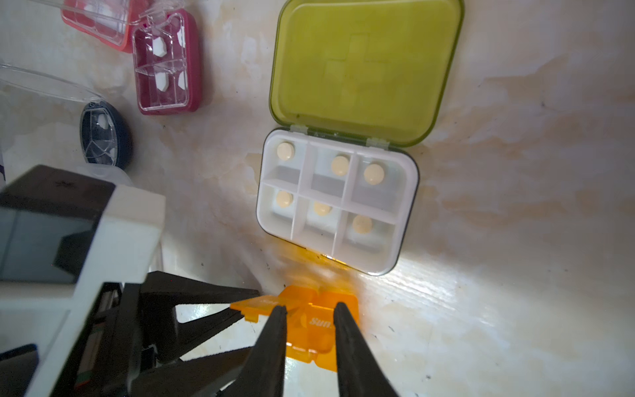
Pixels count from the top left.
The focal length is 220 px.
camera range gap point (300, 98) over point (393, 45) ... 2.6 cm
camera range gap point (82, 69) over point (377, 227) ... 12.2 cm
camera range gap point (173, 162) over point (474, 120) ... 9.7 cm
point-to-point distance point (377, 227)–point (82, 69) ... 36.3 cm
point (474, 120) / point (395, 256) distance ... 7.8 cm
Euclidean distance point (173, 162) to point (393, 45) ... 20.3 cm
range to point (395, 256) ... 12.4 cm
